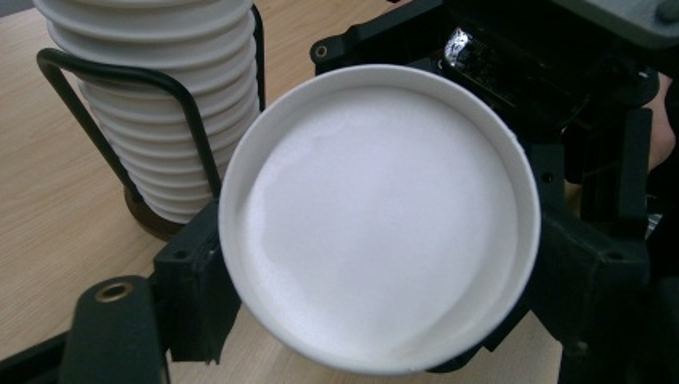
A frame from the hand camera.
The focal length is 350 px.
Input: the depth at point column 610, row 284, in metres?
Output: About 0.063 m from the camera.
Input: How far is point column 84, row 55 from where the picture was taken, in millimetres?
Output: Estimated at 140 mm.
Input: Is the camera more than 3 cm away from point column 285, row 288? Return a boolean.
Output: True
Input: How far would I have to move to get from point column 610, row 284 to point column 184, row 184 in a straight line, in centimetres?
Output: Looks like 19.5 cm.
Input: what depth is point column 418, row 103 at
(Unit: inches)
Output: It's about 3.0 in away.
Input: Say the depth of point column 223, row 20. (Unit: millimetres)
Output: Point column 223, row 20 sits about 144 mm away.
